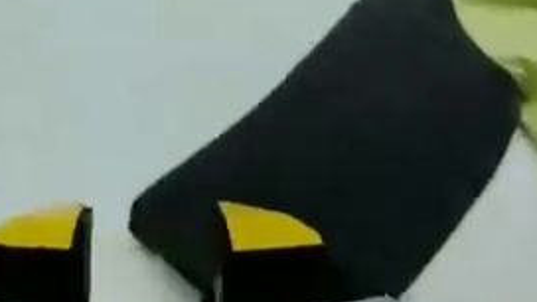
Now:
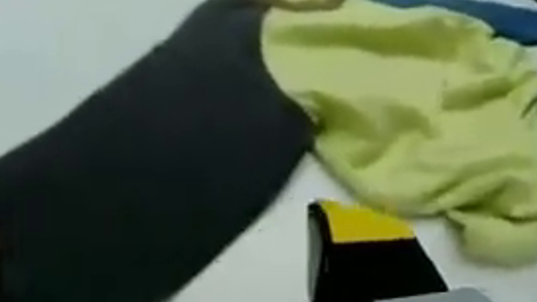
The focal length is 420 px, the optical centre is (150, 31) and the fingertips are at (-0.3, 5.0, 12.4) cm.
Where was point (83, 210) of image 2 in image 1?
[321, 191]
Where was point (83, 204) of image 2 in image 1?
[320, 184]
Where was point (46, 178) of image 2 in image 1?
[272, 154]
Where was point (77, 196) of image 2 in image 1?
[312, 176]
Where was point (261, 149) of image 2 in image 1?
[478, 117]
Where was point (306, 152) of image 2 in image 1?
[517, 122]
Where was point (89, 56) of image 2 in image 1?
[286, 16]
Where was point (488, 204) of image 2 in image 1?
out of view
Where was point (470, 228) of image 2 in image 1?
out of view
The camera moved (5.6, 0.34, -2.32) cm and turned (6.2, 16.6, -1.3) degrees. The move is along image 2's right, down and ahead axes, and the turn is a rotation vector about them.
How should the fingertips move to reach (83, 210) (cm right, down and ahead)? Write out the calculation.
In image 1: (321, 191)
Lens distortion: too large to triangulate
Estimated depth: about 19.2 cm
Right of the camera: about -3.3 cm
Down from the camera: about 8.8 cm
Offset = (right, down, depth) - fingertips = (-3.3, 8.8, 19.2) - (-0.3, 5.0, 12.4) = (-3.0, 3.8, 6.8) cm
Would closing now pinch that exact spot? no
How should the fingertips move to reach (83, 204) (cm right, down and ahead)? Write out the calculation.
In image 1: (320, 184)
Lens distortion: too large to triangulate
Estimated depth: about 19.5 cm
Right of the camera: about -3.3 cm
Down from the camera: about 8.6 cm
Offset = (right, down, depth) - fingertips = (-3.3, 8.6, 19.5) - (-0.3, 5.0, 12.4) = (-3.0, 3.6, 7.1) cm
Would closing now pinch that exact spot? no
